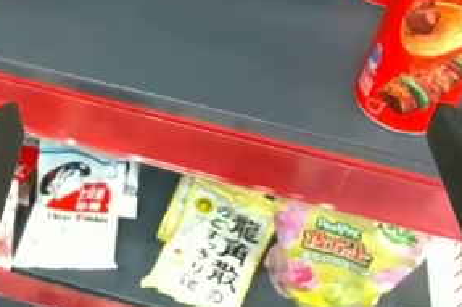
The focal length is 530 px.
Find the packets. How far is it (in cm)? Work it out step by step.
Position in the image: (222, 245)
Opposite edges: (162, 224), (258, 266)
Apparent size = √((258 - 162)² + (266 - 224)²) = 105 px
Physical size ≈ 14.6 cm
Distance from the camera = focal length × physical size / apparent size = 530 × 14.6 / 105 = 73.7 cm
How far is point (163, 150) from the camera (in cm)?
35.9
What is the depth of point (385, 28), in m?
0.311
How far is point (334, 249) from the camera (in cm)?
61.7
